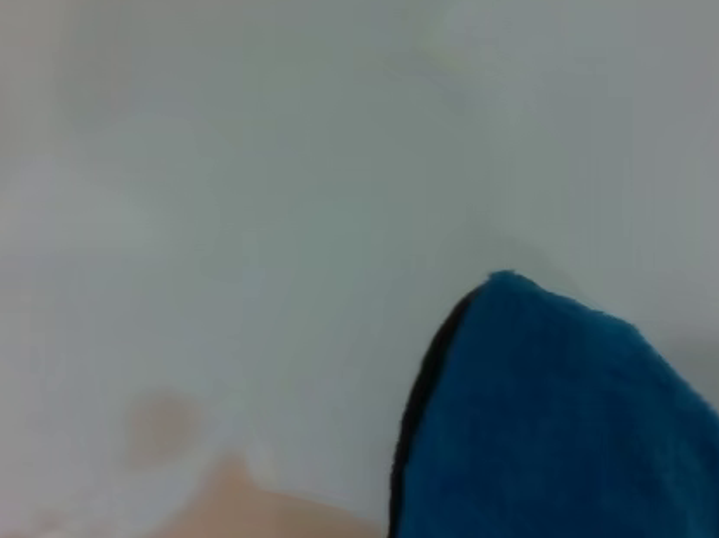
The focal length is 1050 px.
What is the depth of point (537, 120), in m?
0.257
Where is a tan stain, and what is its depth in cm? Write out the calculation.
Position in the image: (163, 421)
Opposite edges: (161, 390), (161, 464)
Apparent span = 464 - 390 = 74 px
True span ~ 1.6 cm
Depth = focal length * true span / apparent span = 1050 * 1.6 / 74 = 22.7 cm
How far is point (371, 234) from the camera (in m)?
0.247
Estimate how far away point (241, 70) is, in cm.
24.8
